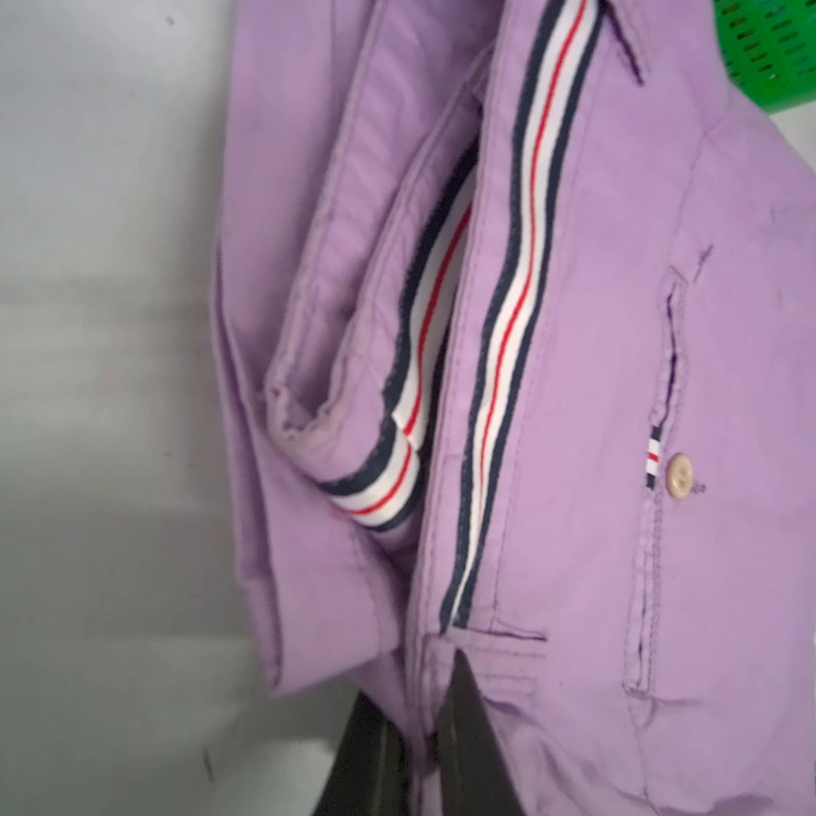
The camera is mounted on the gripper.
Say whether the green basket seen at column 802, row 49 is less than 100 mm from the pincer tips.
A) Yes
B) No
B

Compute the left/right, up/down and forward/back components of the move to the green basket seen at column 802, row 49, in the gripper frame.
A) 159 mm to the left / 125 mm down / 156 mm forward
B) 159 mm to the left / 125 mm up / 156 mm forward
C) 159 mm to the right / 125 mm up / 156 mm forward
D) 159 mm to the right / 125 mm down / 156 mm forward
C

